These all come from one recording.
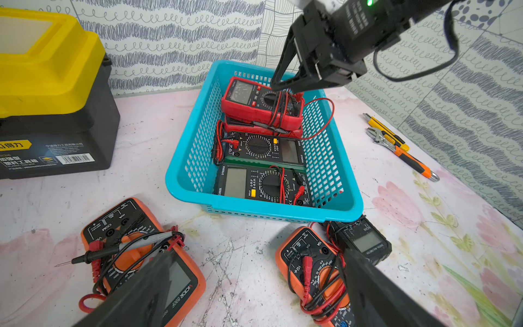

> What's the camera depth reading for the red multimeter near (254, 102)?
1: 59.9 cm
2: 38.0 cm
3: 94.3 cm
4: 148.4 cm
2
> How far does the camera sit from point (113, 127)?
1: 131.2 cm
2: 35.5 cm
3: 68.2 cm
2
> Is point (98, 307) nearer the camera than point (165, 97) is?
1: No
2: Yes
2
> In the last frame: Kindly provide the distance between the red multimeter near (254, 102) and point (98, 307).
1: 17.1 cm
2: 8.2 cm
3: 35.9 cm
3
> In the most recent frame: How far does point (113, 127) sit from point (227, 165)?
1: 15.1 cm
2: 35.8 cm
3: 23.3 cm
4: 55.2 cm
3
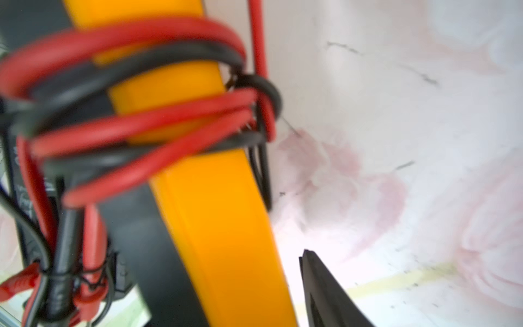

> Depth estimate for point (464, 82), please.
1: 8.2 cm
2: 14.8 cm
1
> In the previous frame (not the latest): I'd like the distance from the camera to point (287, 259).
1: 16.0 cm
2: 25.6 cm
2
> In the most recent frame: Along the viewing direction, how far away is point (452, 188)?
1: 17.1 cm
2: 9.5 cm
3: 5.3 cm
2
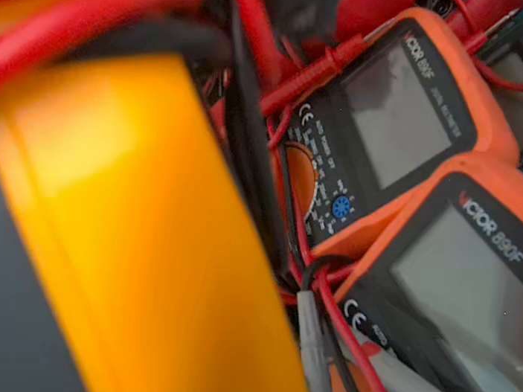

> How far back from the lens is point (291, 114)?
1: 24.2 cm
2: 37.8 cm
1
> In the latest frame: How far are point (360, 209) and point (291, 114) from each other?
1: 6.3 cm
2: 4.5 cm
1
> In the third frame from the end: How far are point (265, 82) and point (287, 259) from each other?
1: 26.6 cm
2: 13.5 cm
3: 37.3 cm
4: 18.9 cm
3
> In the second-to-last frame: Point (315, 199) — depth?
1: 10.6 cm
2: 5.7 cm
1
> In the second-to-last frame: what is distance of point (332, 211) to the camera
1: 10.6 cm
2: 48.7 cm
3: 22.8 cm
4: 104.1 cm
1
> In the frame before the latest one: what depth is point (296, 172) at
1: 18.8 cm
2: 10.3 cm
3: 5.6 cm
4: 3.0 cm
2
